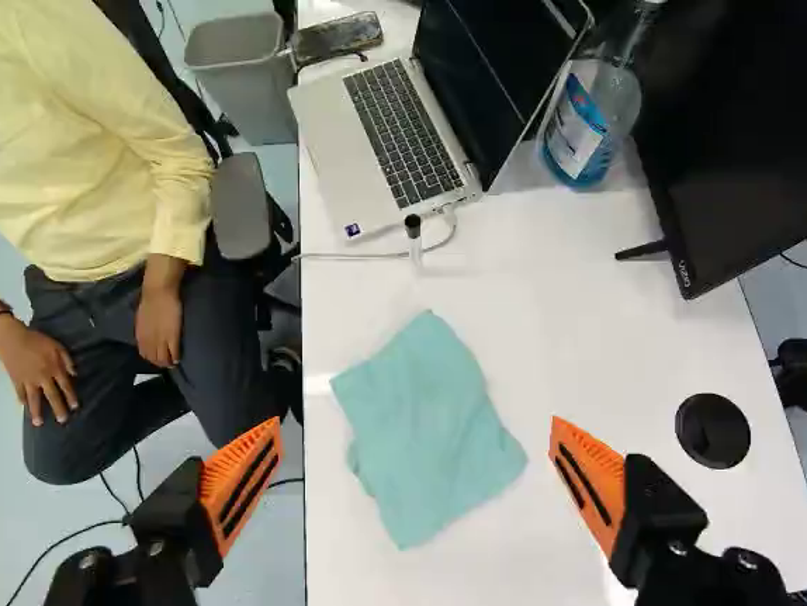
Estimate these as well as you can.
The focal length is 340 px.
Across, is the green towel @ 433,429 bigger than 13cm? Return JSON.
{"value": true}
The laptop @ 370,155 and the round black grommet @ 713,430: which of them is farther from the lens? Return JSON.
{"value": "laptop"}
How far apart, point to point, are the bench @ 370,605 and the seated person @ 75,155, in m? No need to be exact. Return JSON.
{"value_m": 0.77}
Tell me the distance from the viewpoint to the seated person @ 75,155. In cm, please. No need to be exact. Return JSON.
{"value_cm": 50}
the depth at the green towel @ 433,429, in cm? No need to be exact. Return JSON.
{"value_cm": 41}
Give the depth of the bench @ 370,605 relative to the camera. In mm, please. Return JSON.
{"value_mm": 381}
